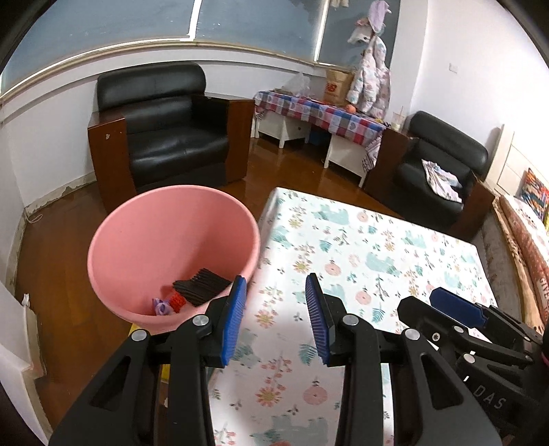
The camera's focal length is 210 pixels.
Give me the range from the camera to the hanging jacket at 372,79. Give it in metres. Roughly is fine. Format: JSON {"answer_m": 1.31}
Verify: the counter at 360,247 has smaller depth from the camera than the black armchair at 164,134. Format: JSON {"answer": true}
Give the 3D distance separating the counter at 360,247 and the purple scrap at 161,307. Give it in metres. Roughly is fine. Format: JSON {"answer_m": 0.35}
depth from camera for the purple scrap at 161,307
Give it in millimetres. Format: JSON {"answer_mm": 309}
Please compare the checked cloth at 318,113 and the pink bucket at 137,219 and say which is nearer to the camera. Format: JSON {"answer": "pink bucket"}
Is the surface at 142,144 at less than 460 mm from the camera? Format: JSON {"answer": false}
